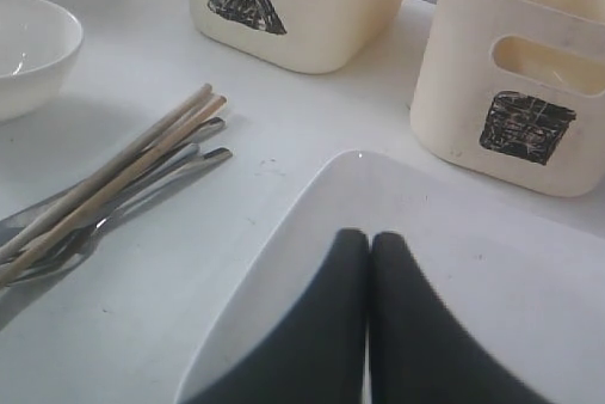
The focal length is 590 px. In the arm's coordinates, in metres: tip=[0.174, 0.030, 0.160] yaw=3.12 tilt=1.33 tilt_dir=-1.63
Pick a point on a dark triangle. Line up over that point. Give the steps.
Dark triangle: pixel (241, 0)
Going straight down, the gripper lands: below the image
Error right in the image: about -0.085 m
Error up in the image: about 0.383 m
Image right, in the arm's axes = (cos(yaw), sin(yaw)) = (cos(3.12), sin(3.12)) = (-1.000, 0.022)
Image up, in the arm's axes = (-sin(yaw), cos(yaw)) = (-0.022, -1.000)
Move = error right * image right + error up * image up = -0.085 * (-1.000, 0.022) + 0.383 * (-0.022, -1.000) = (0.077, -0.385) m
Goal = tip + move = (0.174, 0.030) + (0.077, -0.385) = (0.251, -0.355) m
Distance to move = sqrt(0.077^2 + (-0.385)^2) = 0.393 m
Already lined up (within 0.02 m)? 0.393 >= 0.02, so no
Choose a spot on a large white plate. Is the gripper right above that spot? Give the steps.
Large white plate: pixel (575, 311)
Going straight down, the gripper lands: below the image
Error right in the image: about 0.161 m
Error up in the image: about 0.150 m
Image right, in the arm's axes = (cos(yaw), sin(yaw)) = (cos(3.12), sin(3.12)) = (-1.000, 0.022)
Image up, in the arm's axes = (-sin(yaw), cos(yaw)) = (-0.022, -1.000)
Move = error right * image right + error up * image up = 0.161 * (-1.000, 0.022) + 0.150 * (-0.022, -1.000) = (-0.164, -0.146) m
Goal = tip + move = (0.174, 0.030) + (-0.164, -0.146) = (0.010, -0.116) m
Distance to move = sqrt((-0.164)^2 + (-0.146)^2) = 0.220 m
Lined up (within 0.02 m)? 0.220 >= 0.02, so no
